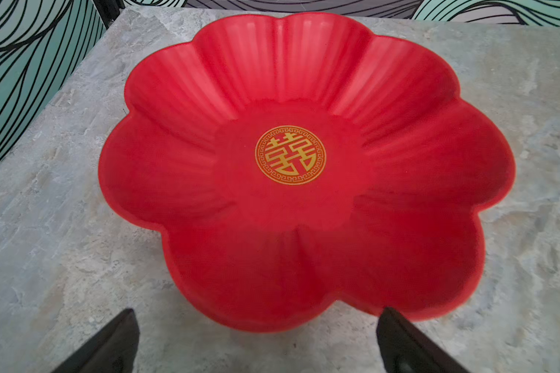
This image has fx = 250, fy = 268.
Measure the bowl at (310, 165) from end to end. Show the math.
Physical size ≈ 21.8 cm
Edges: (125, 117), (482, 237)
Apparent size = sqrt((482 - 125)^2 + (237 - 117)^2) = 377 px
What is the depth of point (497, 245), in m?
0.17
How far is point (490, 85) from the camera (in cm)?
26.2
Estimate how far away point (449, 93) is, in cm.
18.6
